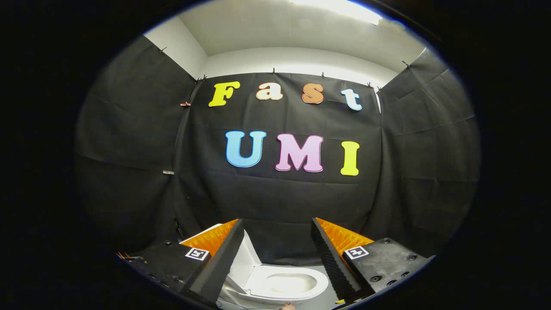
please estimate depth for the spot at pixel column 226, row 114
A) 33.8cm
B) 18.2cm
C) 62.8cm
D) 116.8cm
D
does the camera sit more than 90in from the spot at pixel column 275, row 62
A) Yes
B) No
B
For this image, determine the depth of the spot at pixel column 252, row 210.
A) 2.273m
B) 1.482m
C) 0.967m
C
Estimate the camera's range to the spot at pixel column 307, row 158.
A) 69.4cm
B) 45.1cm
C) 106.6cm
C
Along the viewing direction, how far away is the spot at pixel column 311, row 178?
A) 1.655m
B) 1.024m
B
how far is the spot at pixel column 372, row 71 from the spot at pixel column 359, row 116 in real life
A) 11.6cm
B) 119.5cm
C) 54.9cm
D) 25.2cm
B
